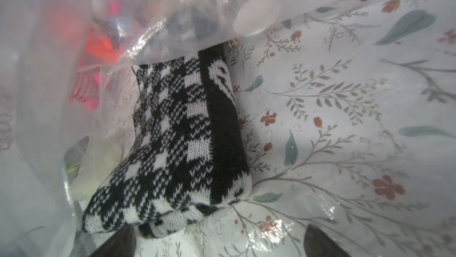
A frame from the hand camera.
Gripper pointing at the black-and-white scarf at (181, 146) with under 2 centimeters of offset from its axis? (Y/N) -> N
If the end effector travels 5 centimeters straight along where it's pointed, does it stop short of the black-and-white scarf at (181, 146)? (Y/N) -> Y
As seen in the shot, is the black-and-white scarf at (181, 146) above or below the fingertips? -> above
